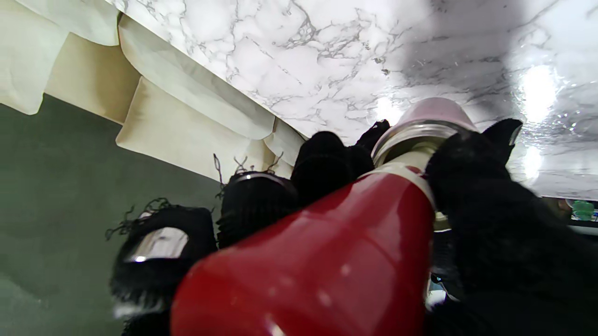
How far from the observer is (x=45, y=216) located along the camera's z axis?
1.357 ft

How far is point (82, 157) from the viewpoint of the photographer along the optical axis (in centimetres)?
44.9

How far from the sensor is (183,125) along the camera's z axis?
59.7 cm

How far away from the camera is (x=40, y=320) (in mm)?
428

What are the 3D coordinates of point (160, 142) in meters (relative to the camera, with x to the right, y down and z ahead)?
(-0.290, -0.063, 0.562)

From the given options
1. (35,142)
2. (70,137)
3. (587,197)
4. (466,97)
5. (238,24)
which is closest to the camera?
(238,24)

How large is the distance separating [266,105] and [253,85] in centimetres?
7.8

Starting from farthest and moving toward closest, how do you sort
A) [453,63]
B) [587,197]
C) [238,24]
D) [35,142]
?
[587,197] → [35,142] → [238,24] → [453,63]

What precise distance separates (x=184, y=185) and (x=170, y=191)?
38mm

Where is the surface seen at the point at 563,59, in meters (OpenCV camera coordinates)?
(0.272, -0.113, 0.250)

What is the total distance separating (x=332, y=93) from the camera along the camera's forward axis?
43.4 cm

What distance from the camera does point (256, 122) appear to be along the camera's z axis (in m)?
0.747

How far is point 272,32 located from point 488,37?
23.5cm

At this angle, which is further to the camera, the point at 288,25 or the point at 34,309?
the point at 34,309

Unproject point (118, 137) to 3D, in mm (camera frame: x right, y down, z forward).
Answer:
(-337, -65, 492)

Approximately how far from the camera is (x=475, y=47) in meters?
0.267

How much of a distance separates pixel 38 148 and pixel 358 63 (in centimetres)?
50.1

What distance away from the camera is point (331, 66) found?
36.1 cm

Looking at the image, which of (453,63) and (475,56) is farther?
(453,63)

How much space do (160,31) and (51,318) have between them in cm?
52.3

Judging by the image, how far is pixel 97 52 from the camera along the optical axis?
17.68 inches

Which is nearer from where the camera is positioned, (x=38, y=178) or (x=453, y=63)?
(x=453, y=63)

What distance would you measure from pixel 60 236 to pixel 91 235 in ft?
0.155
